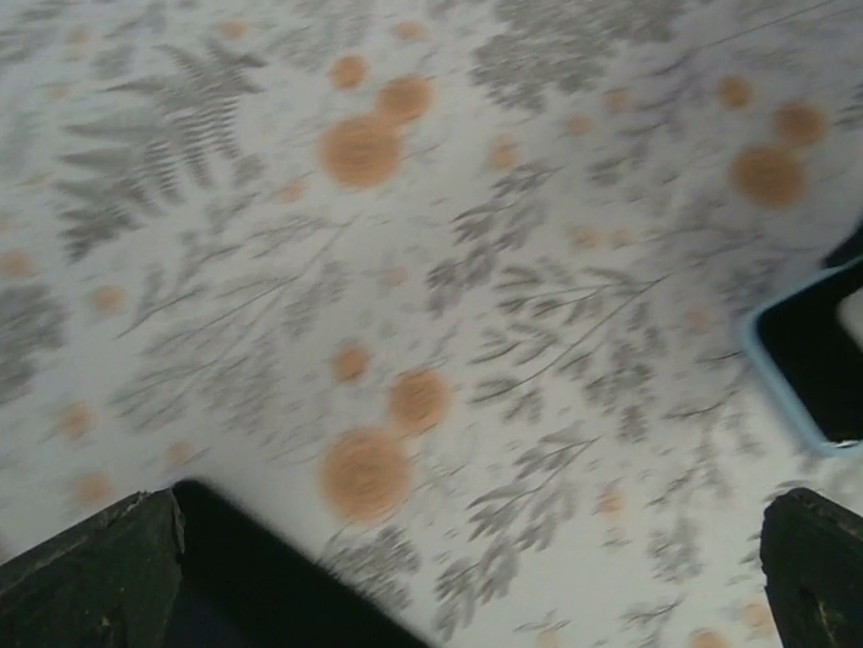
1. Which way should the end effector shift to line up with the light blue case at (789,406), left or right?
right
2. How far forward of the tool tip is the light blue case, along the tool axis? (in millimetres)
167 millimeters
